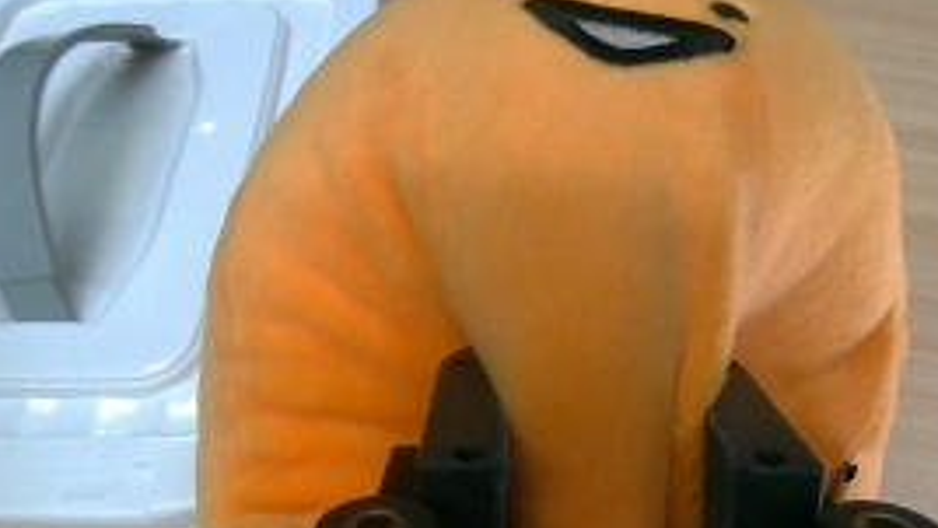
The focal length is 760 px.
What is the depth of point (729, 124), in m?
0.093
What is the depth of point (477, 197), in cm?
9.0
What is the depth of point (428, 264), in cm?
9.9
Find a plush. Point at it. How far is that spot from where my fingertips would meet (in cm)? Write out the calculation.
Where the fingertips would meet: at (569, 417), depth: about 11.2 cm
Plush: at (568, 183), depth: about 8.8 cm
Forward = object depth - fingertip depth = 8.8 - 11.2 = -2.4 cm
Right of the fingertips: about -0.2 cm
Down from the fingertips: about -2.9 cm
Straight-line distance = sqrt(forward^2 + right^2 + down^2) = sqrt((-2.4)^2 + (-0.2)^2 + (-2.9)^2) = 3.8 cm
